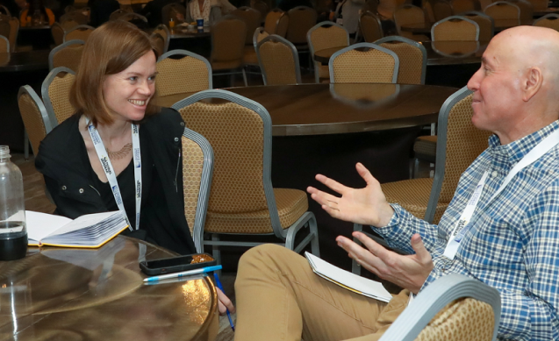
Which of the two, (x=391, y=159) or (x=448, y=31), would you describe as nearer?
(x=391, y=159)

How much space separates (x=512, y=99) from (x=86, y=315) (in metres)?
0.94

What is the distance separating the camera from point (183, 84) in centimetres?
456

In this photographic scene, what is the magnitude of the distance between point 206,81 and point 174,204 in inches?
97.7

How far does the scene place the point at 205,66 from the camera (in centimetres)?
459

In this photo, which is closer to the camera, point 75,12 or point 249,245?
point 249,245

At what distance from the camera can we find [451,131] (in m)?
2.76

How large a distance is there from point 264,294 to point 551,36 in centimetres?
81

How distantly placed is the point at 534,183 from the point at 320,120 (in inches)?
63.5

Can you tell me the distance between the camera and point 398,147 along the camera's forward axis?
3379 millimetres

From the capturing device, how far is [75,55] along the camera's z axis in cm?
547

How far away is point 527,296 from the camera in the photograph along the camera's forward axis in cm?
139

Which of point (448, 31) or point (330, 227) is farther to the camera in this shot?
point (448, 31)

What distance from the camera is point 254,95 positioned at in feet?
12.6

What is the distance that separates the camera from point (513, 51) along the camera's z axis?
1.58m

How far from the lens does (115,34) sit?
85.9 inches

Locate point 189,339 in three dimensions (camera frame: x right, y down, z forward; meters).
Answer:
(-0.15, 0.28, 1.26)

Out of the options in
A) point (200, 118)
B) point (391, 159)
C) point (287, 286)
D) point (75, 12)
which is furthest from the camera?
point (75, 12)

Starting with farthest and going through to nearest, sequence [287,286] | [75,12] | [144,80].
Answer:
1. [75,12]
2. [144,80]
3. [287,286]

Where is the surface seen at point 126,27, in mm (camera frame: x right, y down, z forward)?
(-440, -412, 2225)

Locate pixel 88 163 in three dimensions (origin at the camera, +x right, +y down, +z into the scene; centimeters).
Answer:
(-53, -2, 215)

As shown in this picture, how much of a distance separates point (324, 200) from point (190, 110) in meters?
1.13

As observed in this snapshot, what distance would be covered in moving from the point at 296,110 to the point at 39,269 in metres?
1.87
